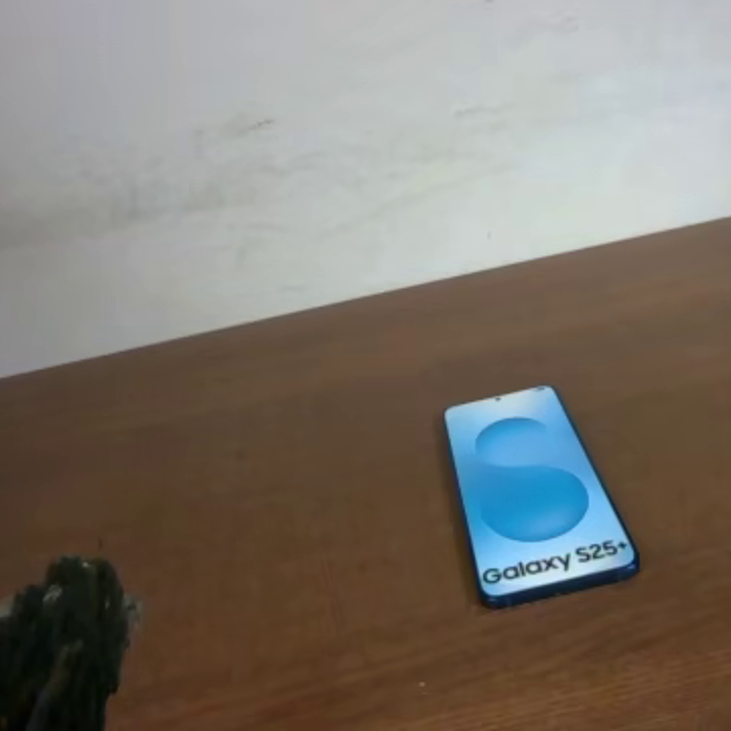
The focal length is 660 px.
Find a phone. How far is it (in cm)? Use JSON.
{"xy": [551, 541], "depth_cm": 31.5}
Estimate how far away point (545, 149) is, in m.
0.59
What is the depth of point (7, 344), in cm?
60.0
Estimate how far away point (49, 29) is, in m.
0.49
